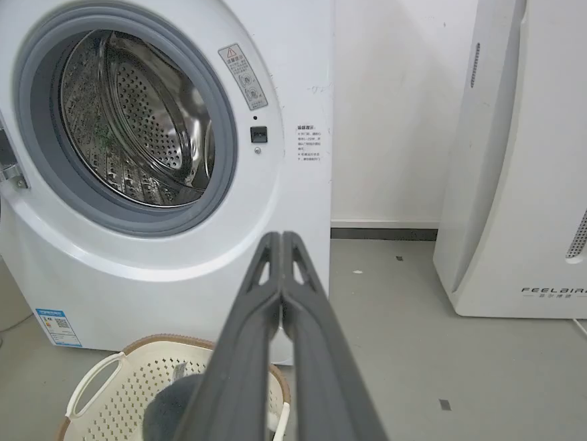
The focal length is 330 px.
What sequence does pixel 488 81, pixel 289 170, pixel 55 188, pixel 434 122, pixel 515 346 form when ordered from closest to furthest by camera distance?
pixel 289 170, pixel 55 188, pixel 488 81, pixel 515 346, pixel 434 122

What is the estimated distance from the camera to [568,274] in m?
0.68

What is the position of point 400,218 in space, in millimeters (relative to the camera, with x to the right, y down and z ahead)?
(328, -6, 1031)

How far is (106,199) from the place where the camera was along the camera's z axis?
567 millimetres

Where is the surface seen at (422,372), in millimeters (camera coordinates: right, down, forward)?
(259, 306, 667)

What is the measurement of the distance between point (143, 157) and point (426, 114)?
776 millimetres

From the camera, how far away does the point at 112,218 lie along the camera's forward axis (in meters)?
0.54

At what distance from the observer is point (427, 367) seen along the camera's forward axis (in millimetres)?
675

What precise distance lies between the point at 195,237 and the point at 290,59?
30.9 centimetres

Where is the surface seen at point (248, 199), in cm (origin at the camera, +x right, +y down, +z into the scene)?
(-6.9, -3.2, 49.5)

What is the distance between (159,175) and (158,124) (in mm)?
141

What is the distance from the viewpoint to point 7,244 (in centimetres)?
56.0

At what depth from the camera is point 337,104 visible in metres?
0.89

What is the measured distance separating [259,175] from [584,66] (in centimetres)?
50.2

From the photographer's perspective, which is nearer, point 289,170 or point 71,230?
point 289,170

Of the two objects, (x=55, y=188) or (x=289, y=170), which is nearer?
(x=289, y=170)

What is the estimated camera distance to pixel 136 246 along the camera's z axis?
0.56 m

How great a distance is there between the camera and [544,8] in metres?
0.46

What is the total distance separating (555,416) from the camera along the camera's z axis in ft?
1.88

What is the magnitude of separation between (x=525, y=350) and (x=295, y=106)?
701 millimetres

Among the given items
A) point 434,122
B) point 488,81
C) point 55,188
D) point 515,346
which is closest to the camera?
point 55,188

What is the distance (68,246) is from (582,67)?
87.3 cm
